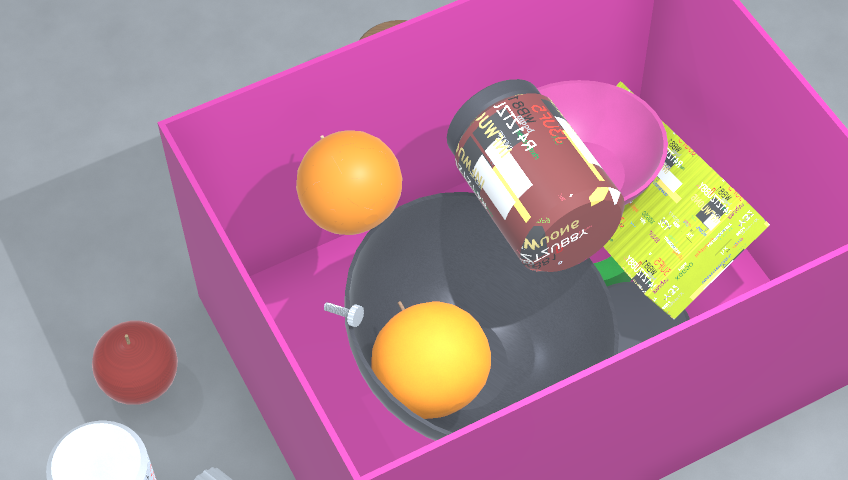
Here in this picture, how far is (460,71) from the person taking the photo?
4.052 ft

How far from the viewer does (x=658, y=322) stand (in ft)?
4.066

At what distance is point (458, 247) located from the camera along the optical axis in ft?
3.998

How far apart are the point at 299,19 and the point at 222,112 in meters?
0.337

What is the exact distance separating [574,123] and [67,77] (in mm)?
451

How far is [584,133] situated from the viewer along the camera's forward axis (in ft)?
4.114

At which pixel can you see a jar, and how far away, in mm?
(534,176), 1091 mm

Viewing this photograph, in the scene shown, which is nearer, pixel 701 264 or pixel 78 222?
pixel 701 264

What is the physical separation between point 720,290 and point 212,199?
396 mm

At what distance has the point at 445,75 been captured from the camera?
1.230m

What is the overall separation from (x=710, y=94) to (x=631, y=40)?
3.42 inches

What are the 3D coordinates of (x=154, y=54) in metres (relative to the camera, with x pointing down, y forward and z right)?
(-0.159, 1.438, -0.231)

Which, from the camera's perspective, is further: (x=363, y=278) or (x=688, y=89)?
(x=688, y=89)

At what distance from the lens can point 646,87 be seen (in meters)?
1.365

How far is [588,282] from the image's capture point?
119.4cm

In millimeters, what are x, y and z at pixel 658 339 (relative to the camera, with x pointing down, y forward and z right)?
(60, 1022, 143)

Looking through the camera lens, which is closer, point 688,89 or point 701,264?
point 701,264

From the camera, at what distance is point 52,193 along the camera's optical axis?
4.457ft
